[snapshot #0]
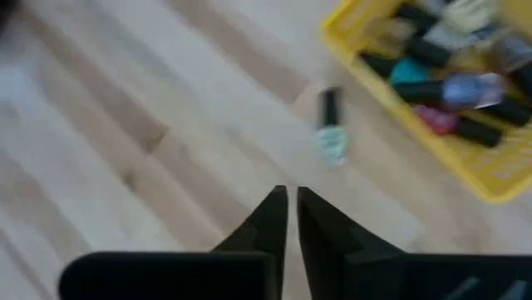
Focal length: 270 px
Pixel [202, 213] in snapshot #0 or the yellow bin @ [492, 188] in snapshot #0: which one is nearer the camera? yellow bin @ [492, 188] in snapshot #0
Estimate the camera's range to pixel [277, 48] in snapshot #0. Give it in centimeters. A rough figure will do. 24
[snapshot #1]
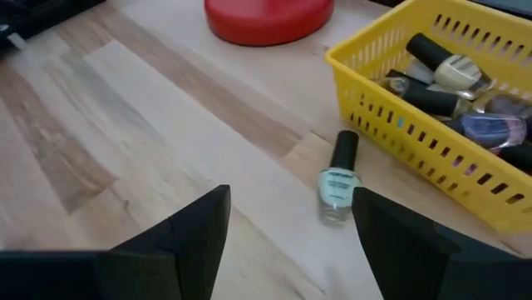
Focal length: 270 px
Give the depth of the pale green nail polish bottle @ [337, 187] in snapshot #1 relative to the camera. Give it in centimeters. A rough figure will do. 17
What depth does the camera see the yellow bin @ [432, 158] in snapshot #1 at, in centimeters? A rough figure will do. 15
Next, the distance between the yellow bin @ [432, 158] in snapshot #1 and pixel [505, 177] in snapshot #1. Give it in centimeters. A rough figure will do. 4
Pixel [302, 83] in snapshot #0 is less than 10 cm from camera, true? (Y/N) N
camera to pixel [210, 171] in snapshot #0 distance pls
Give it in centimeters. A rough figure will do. 26
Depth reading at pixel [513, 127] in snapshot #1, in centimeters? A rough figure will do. 15
